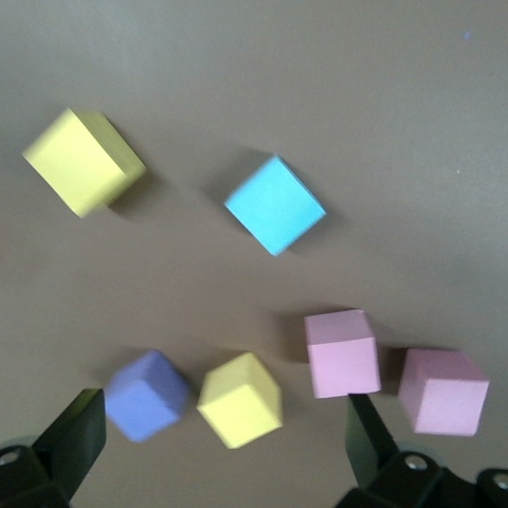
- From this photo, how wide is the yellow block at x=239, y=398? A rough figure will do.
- 9 centimetres
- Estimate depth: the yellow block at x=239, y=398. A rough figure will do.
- 40 centimetres
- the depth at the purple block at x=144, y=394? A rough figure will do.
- 41 centimetres
